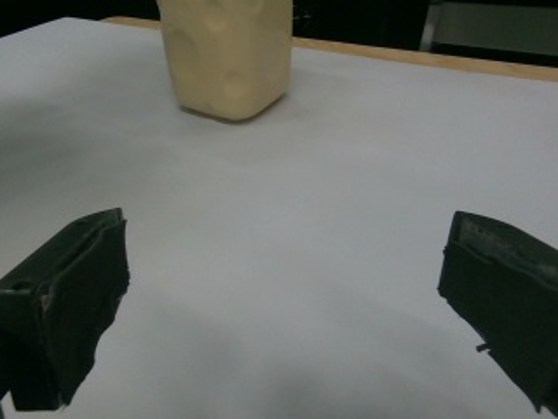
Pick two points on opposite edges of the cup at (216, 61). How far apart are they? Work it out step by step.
Real span ≈ 9.9 cm
Endpoints: (166, 61), (290, 61)
Apparent span = 290 − 166 = 124 px
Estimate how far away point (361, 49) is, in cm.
47.5
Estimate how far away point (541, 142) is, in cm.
25.9
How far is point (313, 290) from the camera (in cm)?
17.8
